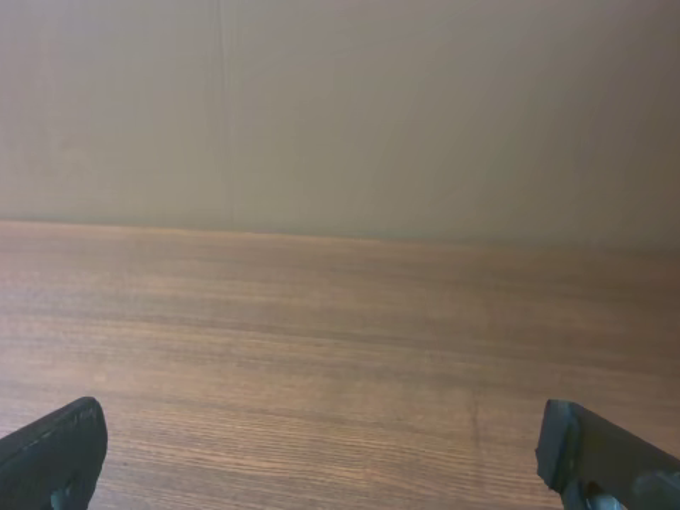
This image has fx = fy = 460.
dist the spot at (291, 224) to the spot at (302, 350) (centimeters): 27.8
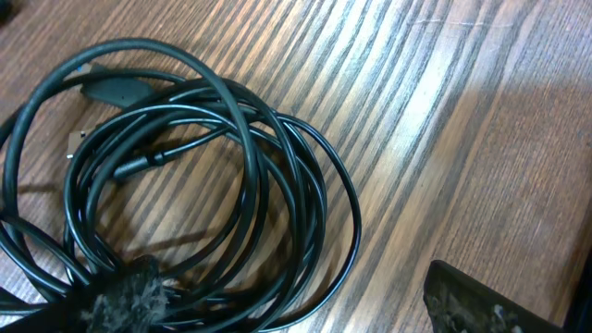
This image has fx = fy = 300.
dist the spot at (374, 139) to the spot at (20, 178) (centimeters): 15.7
